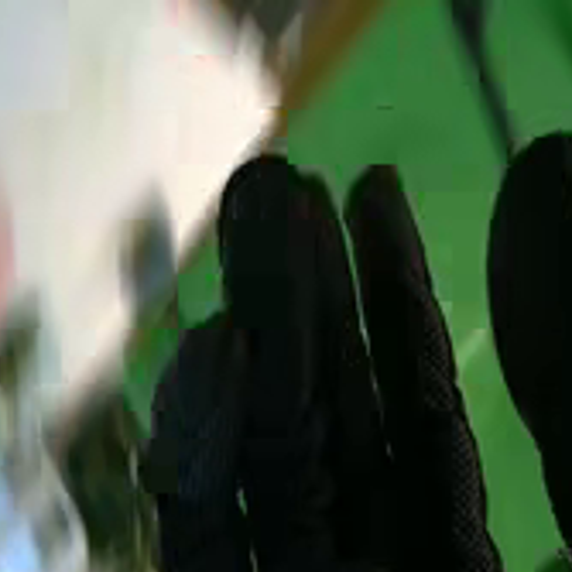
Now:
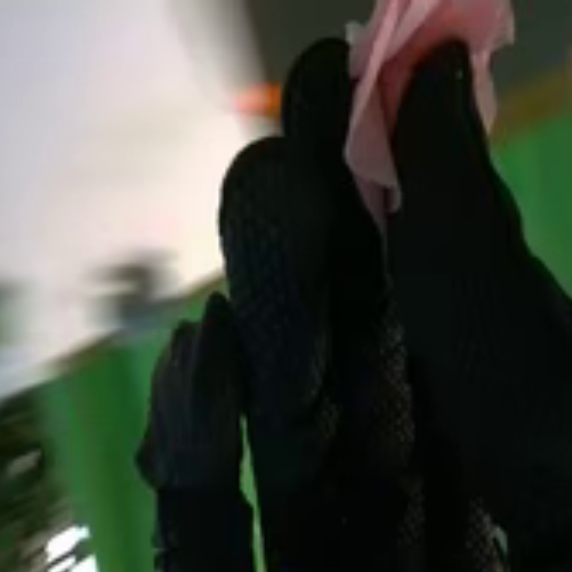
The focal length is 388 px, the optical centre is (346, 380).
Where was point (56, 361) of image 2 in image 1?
[108, 358]
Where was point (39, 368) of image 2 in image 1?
[96, 371]
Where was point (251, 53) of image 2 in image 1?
out of view
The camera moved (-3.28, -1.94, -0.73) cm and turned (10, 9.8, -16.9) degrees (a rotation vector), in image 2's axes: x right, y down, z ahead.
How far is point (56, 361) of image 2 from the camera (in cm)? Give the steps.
Same point in image 1: (108, 358)
Lens distortion: small, but non-square pixels can throw off triangulation
Depth by eye ~ 37.4 cm
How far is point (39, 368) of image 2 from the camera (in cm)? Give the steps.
Same point in image 1: (96, 371)
Lens distortion: small
Without the rotation = (96, 371) rotated by (-10, -9.8, 16.9) degrees = (-2, 349)
Shift in x = -2 - 39 = -41 px
Pixels from centre = -2 - 346 = -348 px
Depth = (focal length * move right - pixels from centre * move ahead) / shift = (388 * (-3.28) - (-348) * (-0.73)) / (-41) = (-1272.64 - 254.04) / (-41) = -1526.68 / (-41) = 37.2 cm
